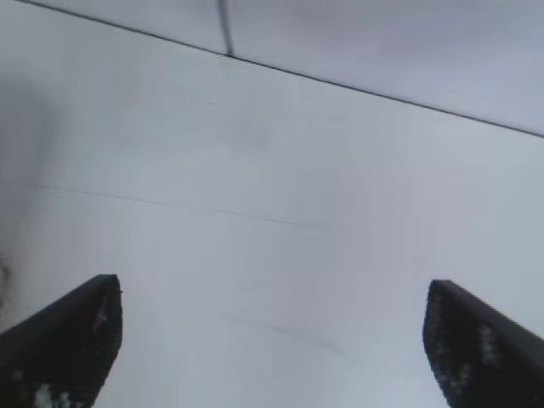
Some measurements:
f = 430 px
Let me know the depth of the point at 529,292.
A. 28.7 centimetres
B. 60.5 centimetres
Answer: A. 28.7 centimetres
Let me know the depth of the point at 376,245.
A. 16.0 centimetres
B. 52.9 centimetres
C. 29.1 centimetres
Answer: C. 29.1 centimetres
Let me know the depth of the point at 330,370.
A. 28.3 centimetres
B. 48.6 centimetres
Answer: A. 28.3 centimetres
Let me know the depth of the point at 379,66.
A. 14.3 centimetres
B. 26.9 centimetres
C. 50.7 centimetres
Answer: B. 26.9 centimetres
Let me know the depth of the point at 444,60.
A. 51.3 centimetres
B. 24.6 centimetres
Answer: B. 24.6 centimetres
Let me know the depth of the point at 391,99.
A. 30.3 centimetres
B. 16.5 centimetres
C. 101.7 centimetres
D. 55.5 centimetres
Answer: A. 30.3 centimetres
